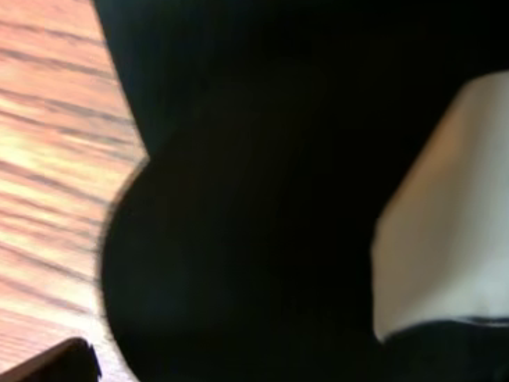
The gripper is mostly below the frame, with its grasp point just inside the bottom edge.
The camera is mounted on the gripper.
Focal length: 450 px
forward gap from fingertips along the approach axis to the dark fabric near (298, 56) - 0.03 m.
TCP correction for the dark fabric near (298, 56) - Left 0.00 m; up 0.06 m.
